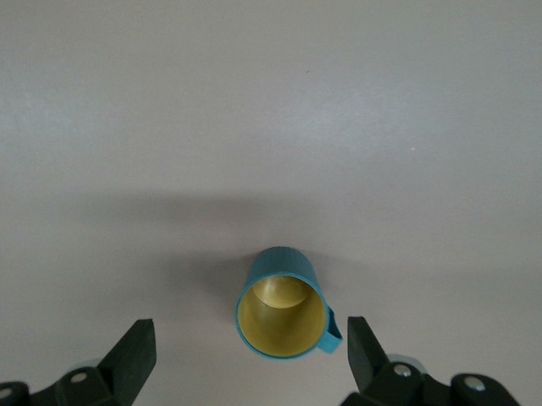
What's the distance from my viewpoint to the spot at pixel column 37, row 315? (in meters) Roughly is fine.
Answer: 0.39 meters, roughly.
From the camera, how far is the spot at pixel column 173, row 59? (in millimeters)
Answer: I'd estimate 345 millimeters.
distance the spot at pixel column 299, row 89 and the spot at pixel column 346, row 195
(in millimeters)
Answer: Somewhere around 124 millimeters.
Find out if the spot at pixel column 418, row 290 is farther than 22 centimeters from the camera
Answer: Yes
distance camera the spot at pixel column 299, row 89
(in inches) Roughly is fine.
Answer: It's roughly 14 inches from the lens.
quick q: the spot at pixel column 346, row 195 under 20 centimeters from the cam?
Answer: No
